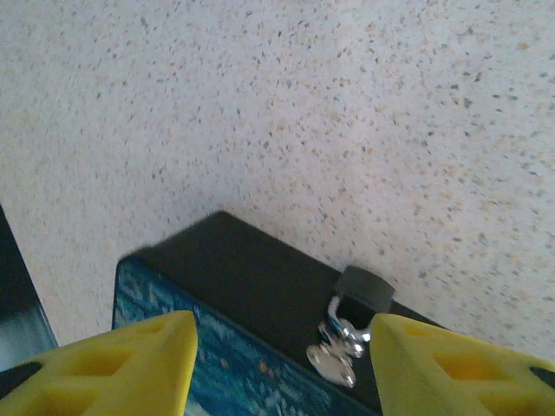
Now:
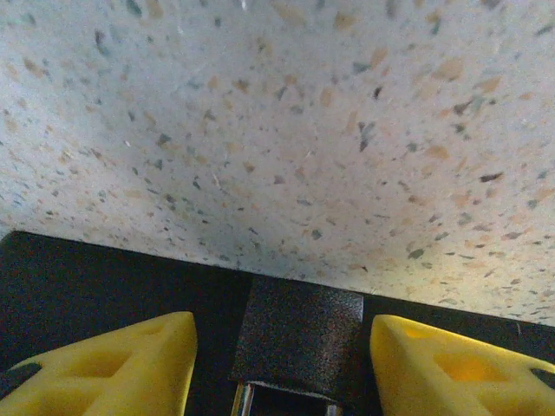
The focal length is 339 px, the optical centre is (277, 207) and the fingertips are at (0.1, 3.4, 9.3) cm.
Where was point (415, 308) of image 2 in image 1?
[414, 313]
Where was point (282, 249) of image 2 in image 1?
[361, 256]
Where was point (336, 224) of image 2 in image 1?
[392, 248]
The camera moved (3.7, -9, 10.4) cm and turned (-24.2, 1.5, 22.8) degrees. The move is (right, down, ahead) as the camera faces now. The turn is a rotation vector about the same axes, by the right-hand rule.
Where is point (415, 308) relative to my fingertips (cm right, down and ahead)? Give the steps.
In image 1: (414, 313)
Lens distortion: small
Corrected for the turn = (414, 313) rotated by (24.2, -1.5, -22.8) degrees = (405, 111)
Parallax in y = 111 - 308 = -197 px
Pixels from centre = 111 - 207 = -96 px
Depth = (focal length * move down - pixels from centre * move ahead) / parallax = (339 * (-9) - (-96) * 10.4) / (-197) = (-3051 - (-998.4)) / (-197) = -2052.6 / (-197) = 10.4 cm
Right of the camera = (x - centre x) * depth / focal length = (415 - 277) * 10.4 / 339 = 4.2 cm
Down from the camera = (y - centre y) * depth / focal length = (308 - 207) * 10.4 / 339 = 3.1 cm
From the fingertips = (right, down, depth) - fingertips = (4.2, 3.1, 10.4) - (0.1, 3.4, 9.3) = (4.1, -0.3, 1.1) cm
Between the fingers? maybe
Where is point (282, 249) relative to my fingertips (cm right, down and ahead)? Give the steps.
In image 1: (361, 256)
Lens distortion: small
Corrected for the turn = (361, 256) rotated by (24.2, -1.5, -22.8) degrees = (339, 77)
Parallax in y = 77 - 249 = -172 px
Pixels from centre = 77 - 207 = -130 px
Depth = (focal length * move down - pixels from centre * move ahead) / parallax = (339 * (-9) - (-130) * 10.4) / (-172) = (-3051 - (-1352)) / (-172) = -1699 / (-172) = 9.9 cm
Right of the camera = (x - centre x) * depth / focal length = (282 - 277) * 9.9 / 339 = 0.1 cm
Down from the camera = (y - centre y) * depth / focal length = (249 - 207) * 9.9 / 339 = 1.2 cm
From the fingertips = (right, down, depth) - fingertips = (0.1, 1.2, 9.9) - (0.1, 3.4, 9.3) = (0.0, -2.2, 0.6) cm
Between the fingers? no
